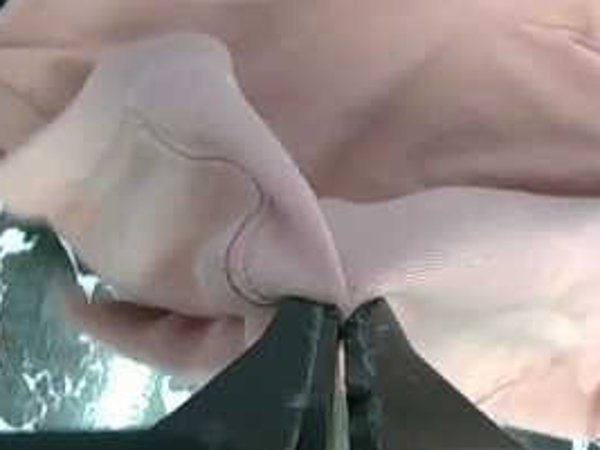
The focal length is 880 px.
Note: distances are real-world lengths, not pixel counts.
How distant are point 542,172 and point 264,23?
149mm

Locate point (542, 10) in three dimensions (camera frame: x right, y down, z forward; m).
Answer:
(0.113, -0.100, 0.397)

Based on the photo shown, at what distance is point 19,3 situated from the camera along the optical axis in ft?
1.06

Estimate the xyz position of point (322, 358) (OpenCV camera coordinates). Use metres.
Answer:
(0.003, 0.016, 0.106)

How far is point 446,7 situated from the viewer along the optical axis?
382 millimetres

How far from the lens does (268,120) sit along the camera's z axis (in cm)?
36.4

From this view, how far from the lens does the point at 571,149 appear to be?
0.41 meters

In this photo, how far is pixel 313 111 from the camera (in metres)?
0.37

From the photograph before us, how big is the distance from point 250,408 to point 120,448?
0.181ft

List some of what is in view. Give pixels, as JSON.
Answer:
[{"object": "pink t-shirt", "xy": [488, 223]}]

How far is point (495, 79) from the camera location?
0.40 m

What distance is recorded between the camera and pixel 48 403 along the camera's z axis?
36.1cm

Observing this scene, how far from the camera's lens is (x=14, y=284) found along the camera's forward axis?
1.147ft
